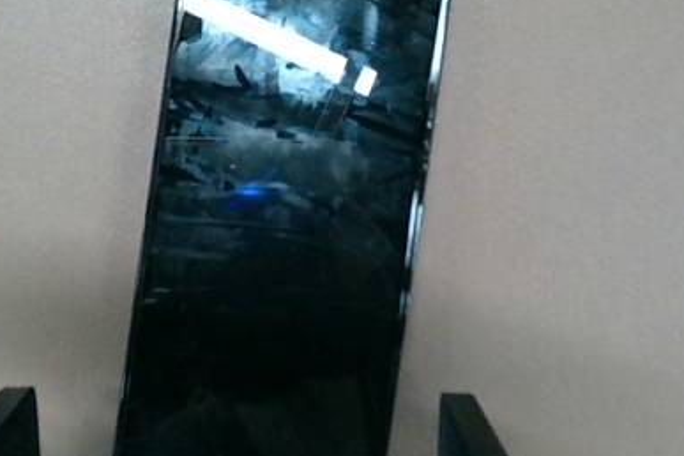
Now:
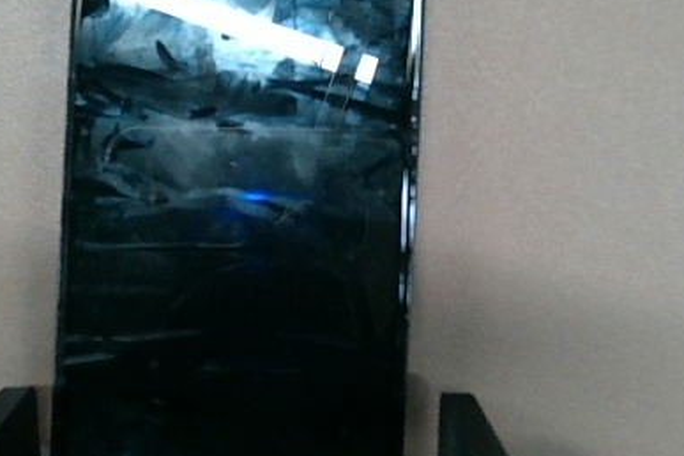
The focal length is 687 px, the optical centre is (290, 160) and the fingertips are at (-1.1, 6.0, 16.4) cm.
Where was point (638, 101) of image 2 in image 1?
[601, 143]
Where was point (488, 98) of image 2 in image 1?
[485, 131]
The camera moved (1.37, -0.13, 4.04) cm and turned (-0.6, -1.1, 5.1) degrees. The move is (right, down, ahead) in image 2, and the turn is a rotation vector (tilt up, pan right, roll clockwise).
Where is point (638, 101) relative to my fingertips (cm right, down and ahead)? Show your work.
In image 1: (601, 143)
Lens distortion: small
With the camera's turn undone = (601, 143) rotated by (0.6, 1.1, -5.1) degrees = (614, 107)
Parallax in x = 614 − 638 = -24 px
Pixels from centre = 614 − 290 = 324 px
Depth = (focal length × move right − pixels from centre × move ahead) ÷ parallax = (687 × 1.37 − 324 × 4.04) ÷ (-24) = (941.19 − 1308.96) ÷ (-24) = -367.77 ÷ (-24) = 15.3 cm
Right of the camera = (x − centre x) × depth ÷ focal length = (638 − 290) × 15.3 ÷ 687 = 7.8 cm
Down from the camera = (y − centre y) × depth ÷ focal length = (101 − 160) × 15.3 ÷ 687 = -1.3 cm
Offset = (right, down, depth) − fingertips = (7.8, -1.3, 15.3) − (-1.1, 6.0, 16.4) = (8.9, -7.3, -1.1) cm
Between the fingers? no
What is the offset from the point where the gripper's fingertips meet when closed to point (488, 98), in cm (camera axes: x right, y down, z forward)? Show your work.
In image 1: (485, 131)
Lens distortion: small
With the camera's turn undone = (485, 131) rotated by (0.6, 1.1, -5.1) degrees = (496, 106)
Parallax in x = 496 − 488 = 8 px, too small to triangulate
Depth ≈ 15.1 cm
Right of the camera = (x − centre x) × depth ÷ focal length = (488 − 290) × 15.1 ÷ 687 = 4.4 cm
Down from the camera = (y − centre y) × depth ÷ focal length = (98 − 160) × 15.1 ÷ 687 = -1.4 cm
Offset = (right, down, depth) − fingertips = (4.4, -1.4, 15.1) − (-1.1, 6.0, 16.4) = (5.5, -7.4, -1.3) cm
Between the fingers? no
